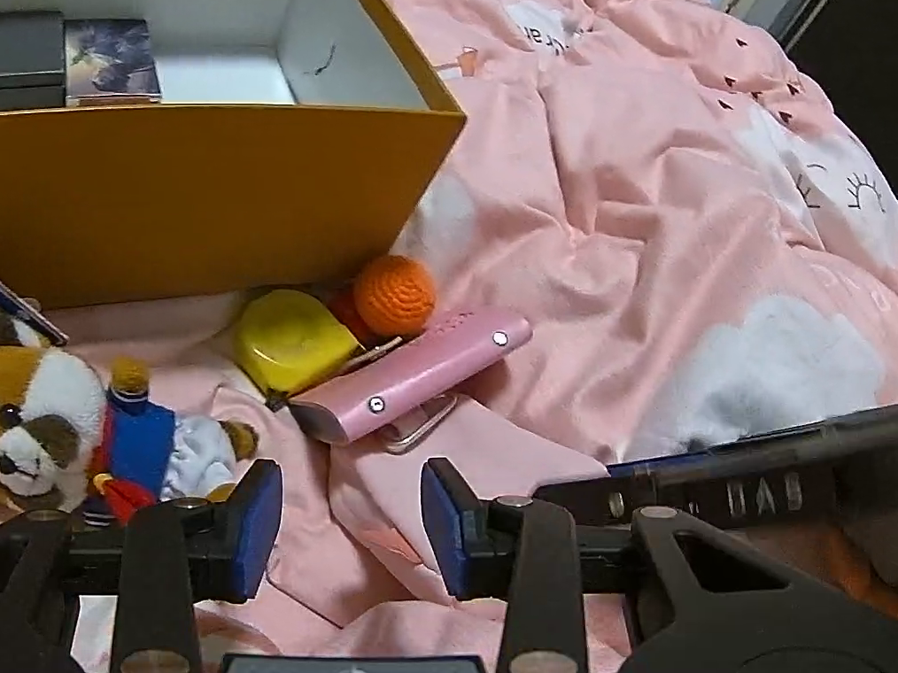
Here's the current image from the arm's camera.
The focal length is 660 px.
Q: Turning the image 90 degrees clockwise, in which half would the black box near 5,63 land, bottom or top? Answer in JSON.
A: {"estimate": "top"}
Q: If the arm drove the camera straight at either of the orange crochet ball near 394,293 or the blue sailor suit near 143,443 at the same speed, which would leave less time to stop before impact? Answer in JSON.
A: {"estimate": "the blue sailor suit"}
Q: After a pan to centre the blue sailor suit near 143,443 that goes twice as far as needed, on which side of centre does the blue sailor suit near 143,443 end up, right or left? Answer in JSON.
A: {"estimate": "right"}
